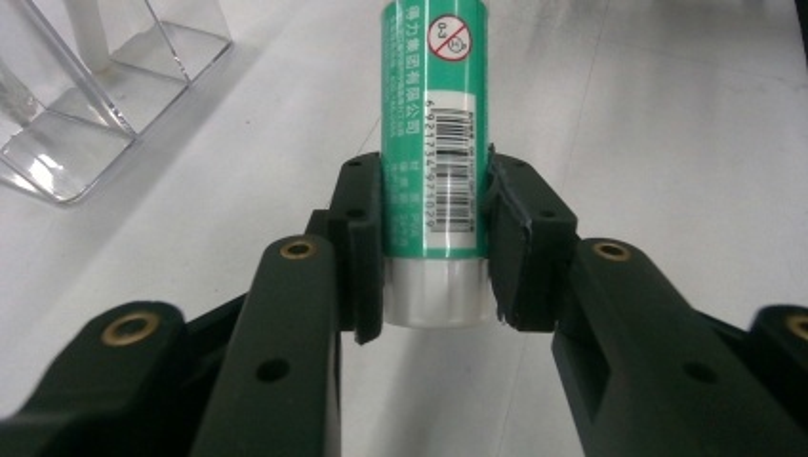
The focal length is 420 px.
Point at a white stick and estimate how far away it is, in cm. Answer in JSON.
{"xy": [88, 40], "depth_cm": 16.3}
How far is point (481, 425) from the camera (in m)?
0.131
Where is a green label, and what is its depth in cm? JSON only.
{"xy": [433, 44], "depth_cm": 8.3}
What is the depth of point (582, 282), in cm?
6.7
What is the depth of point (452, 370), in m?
0.141
